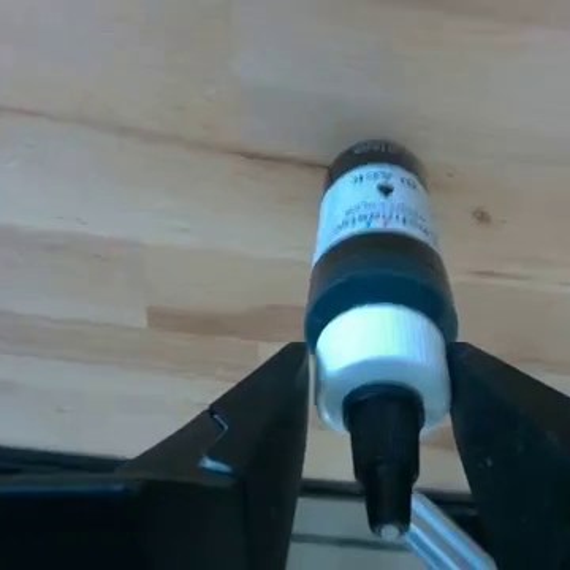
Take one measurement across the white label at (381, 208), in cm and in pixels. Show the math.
Physical size ≈ 2.9 cm
Edges: (320, 216), (428, 203)
Size in pixels = √((428 − 320)² + (216 − 203)²) = 109 px
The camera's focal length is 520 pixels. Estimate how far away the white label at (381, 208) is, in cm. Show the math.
Distance from the camera = focal length × physical size / size in pixels = 520 × 2.9 / 109 = 13.8 cm
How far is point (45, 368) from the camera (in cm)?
23.8
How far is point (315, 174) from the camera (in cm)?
17.2
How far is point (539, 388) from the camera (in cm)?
8.3
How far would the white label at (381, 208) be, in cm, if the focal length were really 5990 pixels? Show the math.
Distance from the camera = focal length × physical size / size in pixels = 5990 × 2.9 / 109 = 159.4 cm
